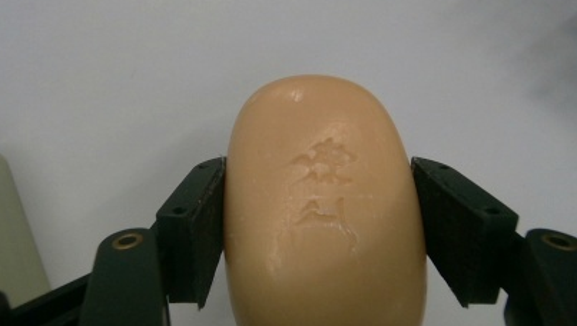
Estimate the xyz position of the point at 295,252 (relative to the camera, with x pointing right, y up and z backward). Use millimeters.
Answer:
(2, -21, -73)

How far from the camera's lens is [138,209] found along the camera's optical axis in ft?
0.529

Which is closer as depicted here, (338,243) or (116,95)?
(338,243)

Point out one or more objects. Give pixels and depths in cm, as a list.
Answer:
- peach-coloured soap bar (325, 205): 7.7 cm

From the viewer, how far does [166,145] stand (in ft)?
0.591

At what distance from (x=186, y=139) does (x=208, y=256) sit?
119mm

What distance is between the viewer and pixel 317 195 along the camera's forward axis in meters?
0.078

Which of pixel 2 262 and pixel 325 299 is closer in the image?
pixel 325 299

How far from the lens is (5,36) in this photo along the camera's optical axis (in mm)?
212

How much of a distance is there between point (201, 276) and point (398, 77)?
0.641ft

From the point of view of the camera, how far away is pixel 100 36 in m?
0.218

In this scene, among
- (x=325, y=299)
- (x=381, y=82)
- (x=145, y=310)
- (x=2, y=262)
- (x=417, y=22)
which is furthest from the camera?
(x=417, y=22)

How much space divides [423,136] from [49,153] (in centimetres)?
22.1

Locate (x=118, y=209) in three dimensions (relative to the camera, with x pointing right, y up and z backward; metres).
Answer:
(-0.089, -0.024, -0.161)

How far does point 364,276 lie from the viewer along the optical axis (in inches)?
2.83

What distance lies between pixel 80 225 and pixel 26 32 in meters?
0.158

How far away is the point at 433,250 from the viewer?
0.084 meters

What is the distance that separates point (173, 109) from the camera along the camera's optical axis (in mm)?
192
